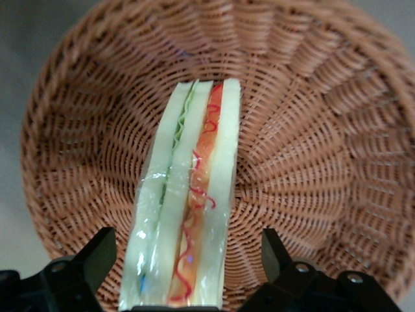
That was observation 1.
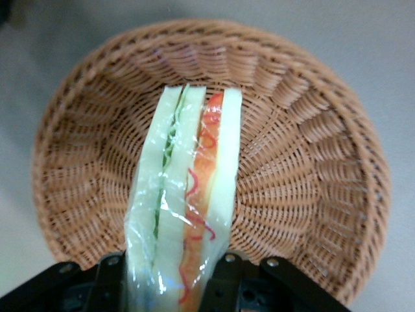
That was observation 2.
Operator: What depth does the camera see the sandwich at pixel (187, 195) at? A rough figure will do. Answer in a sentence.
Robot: I'd say 13 centimetres.
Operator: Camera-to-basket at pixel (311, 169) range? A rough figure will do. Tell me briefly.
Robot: About 22 centimetres.
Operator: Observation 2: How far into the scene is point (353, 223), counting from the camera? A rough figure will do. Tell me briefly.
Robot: 20 centimetres.
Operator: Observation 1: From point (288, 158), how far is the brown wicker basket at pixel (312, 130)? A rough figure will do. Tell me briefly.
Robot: About 3 centimetres, straight-line.
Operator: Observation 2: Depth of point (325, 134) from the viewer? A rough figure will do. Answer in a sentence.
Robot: That's 20 centimetres.
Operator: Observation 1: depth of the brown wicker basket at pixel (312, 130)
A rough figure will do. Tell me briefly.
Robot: Somewhere near 19 centimetres.
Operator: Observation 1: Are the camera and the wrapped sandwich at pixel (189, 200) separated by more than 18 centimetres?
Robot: No.
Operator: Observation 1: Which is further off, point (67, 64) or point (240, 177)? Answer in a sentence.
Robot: It's point (240, 177).
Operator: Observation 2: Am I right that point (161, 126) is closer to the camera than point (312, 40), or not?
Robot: Yes.
